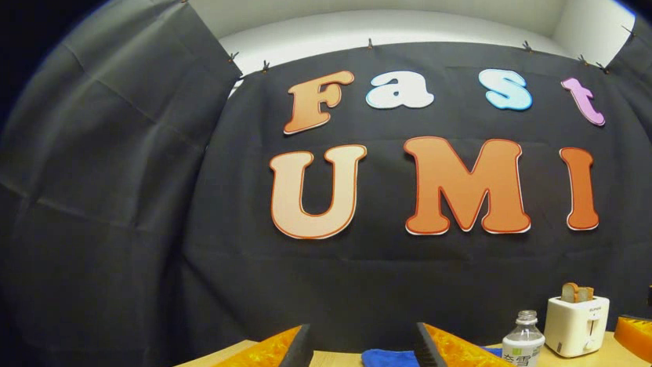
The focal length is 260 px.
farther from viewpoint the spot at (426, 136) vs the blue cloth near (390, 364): spot at (426, 136)
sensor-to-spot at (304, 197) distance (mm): 779
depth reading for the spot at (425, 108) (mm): 763
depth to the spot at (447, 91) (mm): 764
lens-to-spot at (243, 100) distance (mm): 1087
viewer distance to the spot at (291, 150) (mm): 884
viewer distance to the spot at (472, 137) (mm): 667
